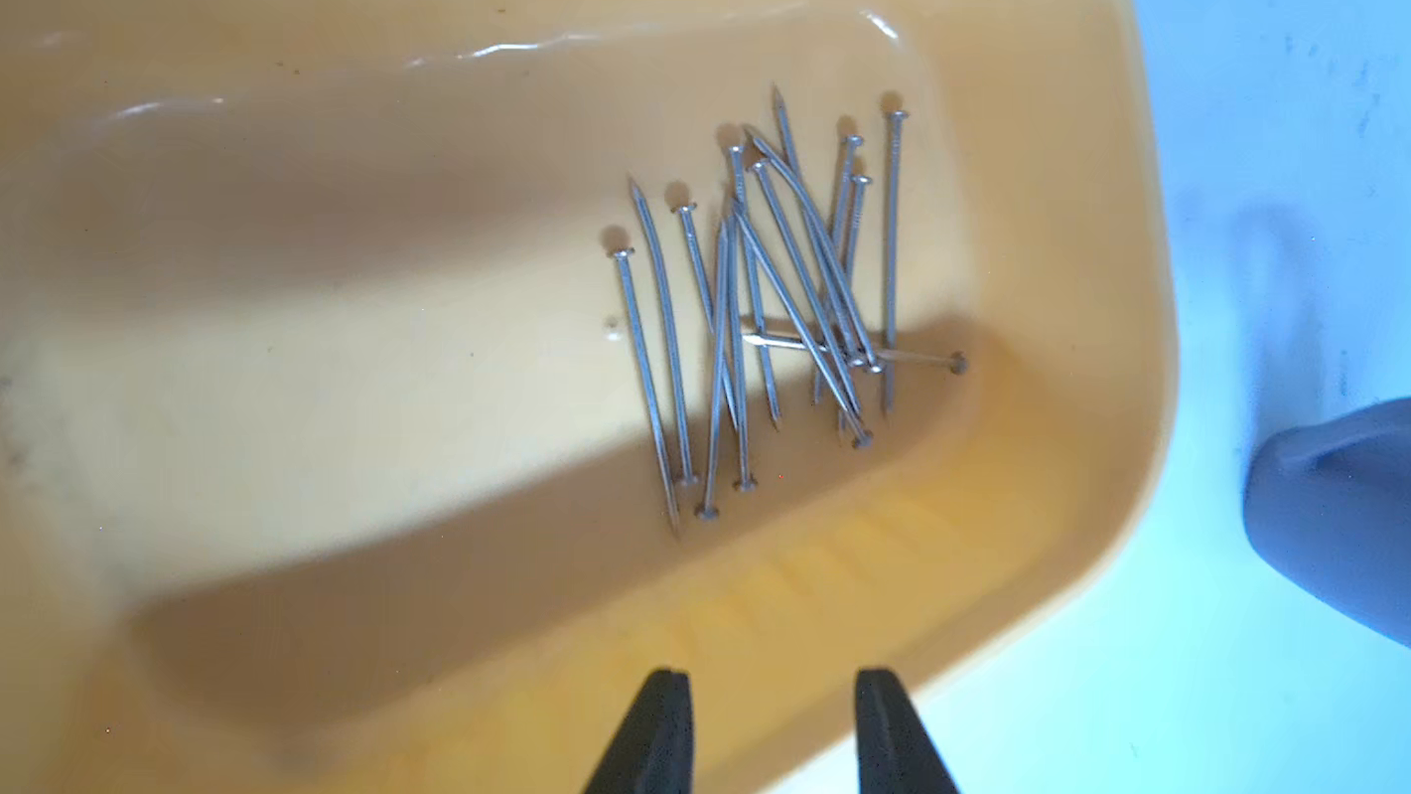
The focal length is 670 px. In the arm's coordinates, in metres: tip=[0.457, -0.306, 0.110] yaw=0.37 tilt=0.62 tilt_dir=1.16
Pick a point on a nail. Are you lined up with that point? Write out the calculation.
Nail: pixel (623, 255)
Where the gripper would land if it went straight down: (634, 516)
Offset right in the image ~ -0.002 m
Offset up in the image ~ 0.063 m
Image right, in the arm's axes = (cos(yaw), sin(yaw)) = (cos(0.37), sin(0.37)) = (0.932, 0.362)
Image up, in the arm's axes = (-sin(yaw), cos(yaw)) = (-0.362, 0.932)
Move = offset right * image right + offset up * image up = -0.002 * (0.932, 0.362) + 0.063 * (-0.362, 0.932) = (-0.025, 0.058) m
Target = tip + move = (0.457, -0.306) + (-0.025, 0.058) = (0.432, -0.248) m
Distance to move = sqrt((-0.025)**2 + 0.058**2) = 0.063 m
Lined up (within 0.02 m)? 0.063 >= 0.02, so no
